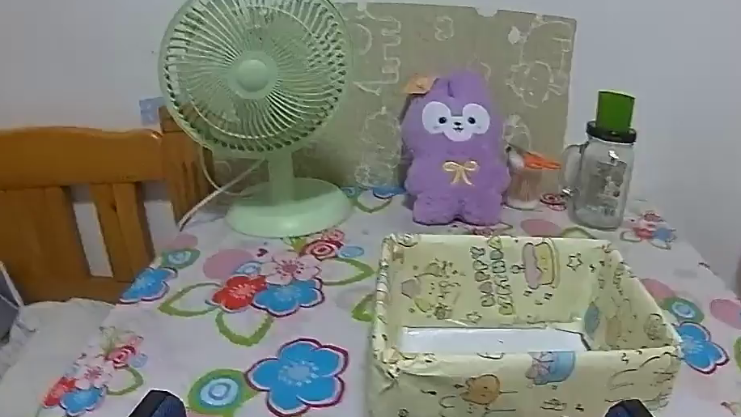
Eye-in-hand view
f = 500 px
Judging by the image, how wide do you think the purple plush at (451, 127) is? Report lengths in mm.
Something like 129 millimetres.
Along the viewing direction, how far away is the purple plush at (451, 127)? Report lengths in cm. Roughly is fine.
Depth: 64 centimetres.
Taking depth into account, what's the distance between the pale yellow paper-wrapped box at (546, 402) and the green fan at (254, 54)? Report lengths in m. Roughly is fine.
Straight line: 0.42 metres.
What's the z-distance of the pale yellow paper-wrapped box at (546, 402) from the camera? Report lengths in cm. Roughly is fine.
Its depth is about 28 centimetres.
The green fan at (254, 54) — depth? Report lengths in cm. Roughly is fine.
The green fan at (254, 54) sits about 47 centimetres away.
